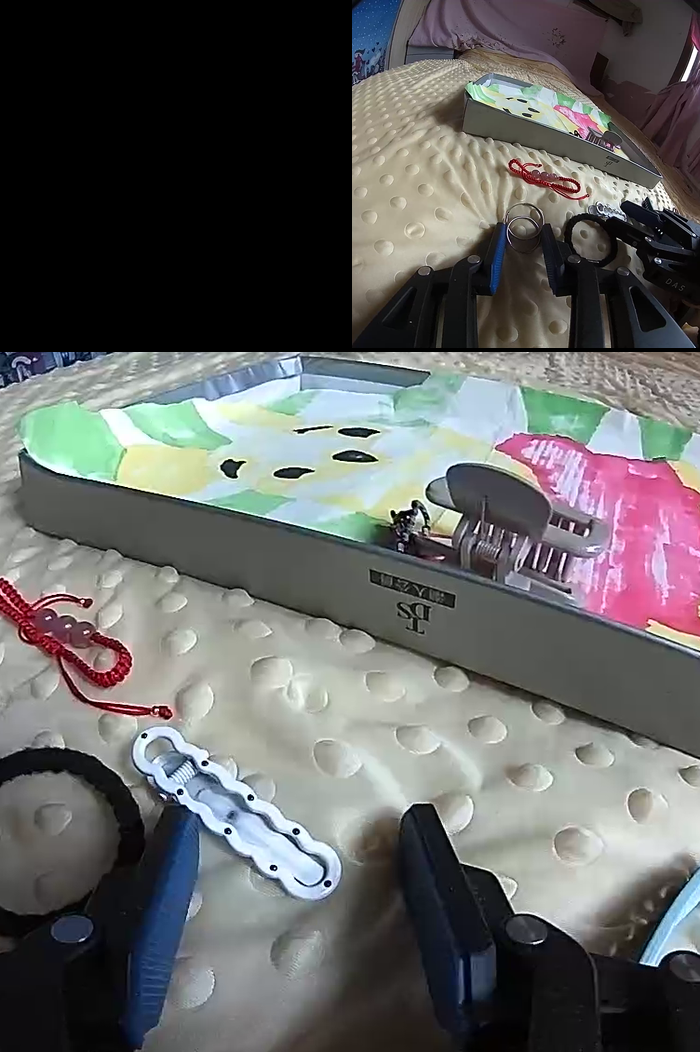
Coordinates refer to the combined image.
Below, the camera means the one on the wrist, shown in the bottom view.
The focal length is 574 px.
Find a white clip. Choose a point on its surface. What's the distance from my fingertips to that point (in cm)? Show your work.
Where the fingertips would meet: pixel (296, 833), depth ≈ 12.9 cm
White clip: pixel (235, 816), depth ≈ 12.1 cm
Ahead = object depth - fingertip depth = 12.1 - 12.9 = -0.8 cm
Right of the fingertips ≈ -1.3 cm
Down from the fingertips ≈ -0.6 cm
Distance = √(ahead² + right² + down²) = √((-0.8)² + (-1.3)² + (-0.6)²) = 1.6 cm
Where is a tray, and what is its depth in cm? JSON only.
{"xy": [474, 644], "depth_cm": 14.4}
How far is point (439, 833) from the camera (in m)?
0.10
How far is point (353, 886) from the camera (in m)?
0.11
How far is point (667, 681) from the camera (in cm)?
11.7
